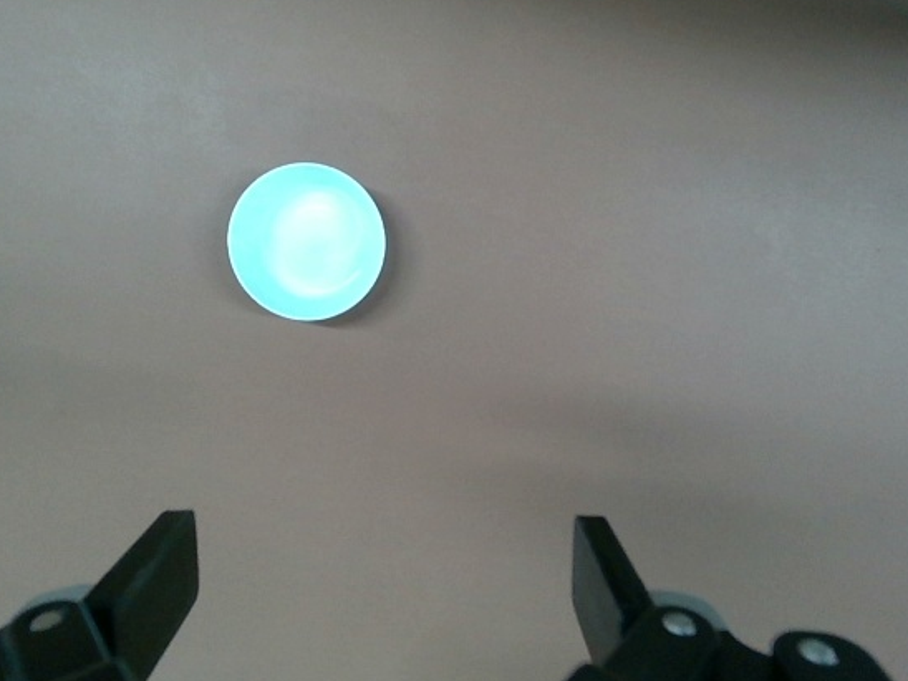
Input: Distance from the jaw tips to the blue bowl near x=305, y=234 along the approach axis?
A) 0.374m B) 0.193m C) 0.100m D) 0.052m
Output: A) 0.374m
Input: In the gripper's frame, where vertically is the blue bowl compared with the gripper's line of pointing?
A) up: 0.067m B) down: 0.067m
Output: A) up: 0.067m
Input: From the jaws, how far left or right is the blue bowl?
A) left: 0.090m B) right: 0.090m
Output: A) left: 0.090m
